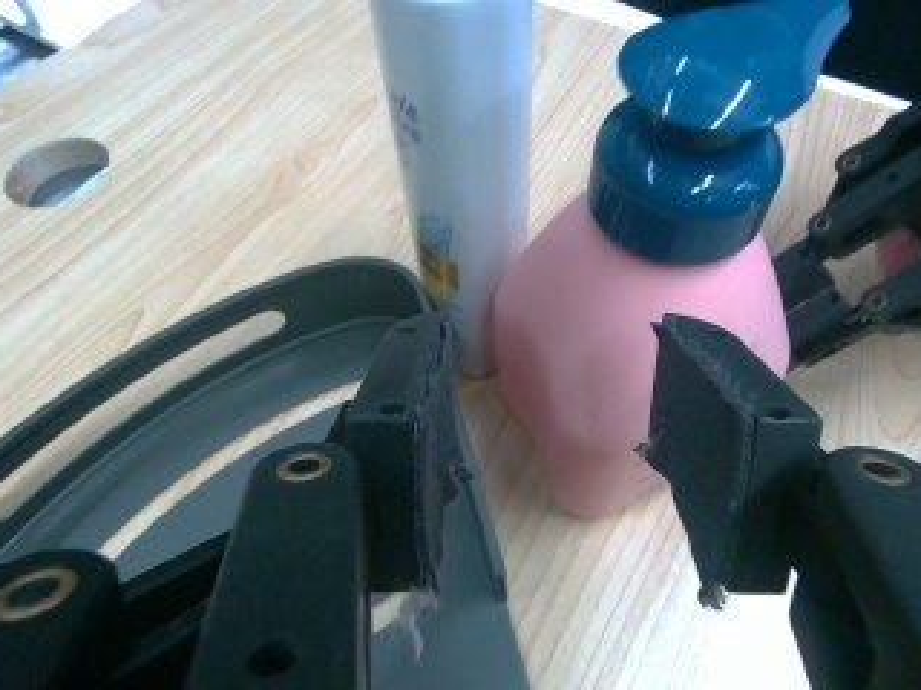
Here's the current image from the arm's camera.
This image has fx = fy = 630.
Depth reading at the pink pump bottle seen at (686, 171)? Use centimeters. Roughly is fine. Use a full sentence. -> Seen from the camera, the pink pump bottle seen at (686, 171) lies at a depth of 11 cm.
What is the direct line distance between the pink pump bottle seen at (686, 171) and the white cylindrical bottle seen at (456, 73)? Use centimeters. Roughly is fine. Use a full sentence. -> The pink pump bottle seen at (686, 171) and the white cylindrical bottle seen at (456, 73) sit about 5 cm from each other.
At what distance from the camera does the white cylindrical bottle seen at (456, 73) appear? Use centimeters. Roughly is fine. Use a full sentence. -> The white cylindrical bottle seen at (456, 73) has a depth from the camera of 13 cm.
